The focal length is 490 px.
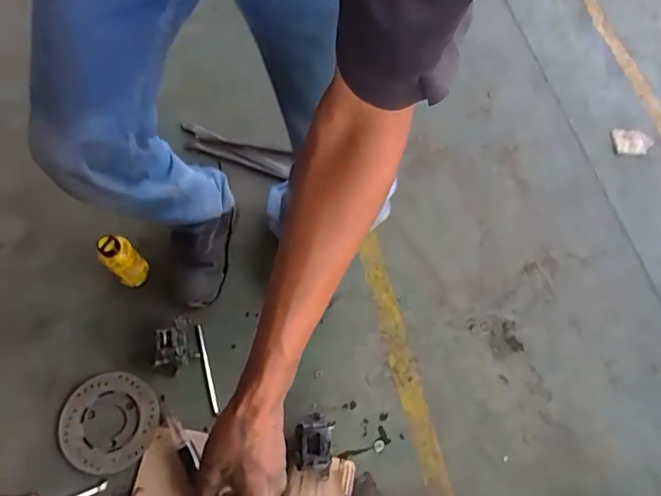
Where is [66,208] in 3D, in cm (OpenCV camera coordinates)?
(-60.8, -9.2, 113.4)

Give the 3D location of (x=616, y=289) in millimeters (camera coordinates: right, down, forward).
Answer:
(623, 91, 1073)

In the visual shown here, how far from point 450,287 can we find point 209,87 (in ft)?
2.363

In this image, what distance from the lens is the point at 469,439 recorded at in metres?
0.939

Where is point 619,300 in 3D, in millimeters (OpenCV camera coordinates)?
(622, 113, 1060)

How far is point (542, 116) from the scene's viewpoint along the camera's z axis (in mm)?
1258

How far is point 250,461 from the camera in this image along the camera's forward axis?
0.427 meters

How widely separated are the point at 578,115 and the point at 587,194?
22.0cm

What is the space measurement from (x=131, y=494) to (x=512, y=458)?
69.7 centimetres

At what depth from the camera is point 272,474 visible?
440mm

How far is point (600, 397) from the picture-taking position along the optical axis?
1.017 metres

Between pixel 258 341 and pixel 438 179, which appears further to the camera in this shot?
pixel 438 179

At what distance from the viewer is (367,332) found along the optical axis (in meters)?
1.007

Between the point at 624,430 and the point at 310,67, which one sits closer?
the point at 310,67

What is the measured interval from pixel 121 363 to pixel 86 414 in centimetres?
11.5

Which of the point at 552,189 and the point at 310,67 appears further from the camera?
the point at 552,189

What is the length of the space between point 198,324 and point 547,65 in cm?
112.8

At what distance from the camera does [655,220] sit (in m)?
1.153

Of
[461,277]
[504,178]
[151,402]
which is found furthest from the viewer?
[504,178]

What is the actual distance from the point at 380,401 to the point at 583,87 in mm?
974

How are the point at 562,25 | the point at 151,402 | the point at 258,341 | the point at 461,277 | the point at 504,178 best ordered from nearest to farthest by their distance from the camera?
the point at 258,341 → the point at 151,402 → the point at 461,277 → the point at 504,178 → the point at 562,25

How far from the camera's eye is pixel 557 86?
130.4cm

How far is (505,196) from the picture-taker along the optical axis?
114.4 cm
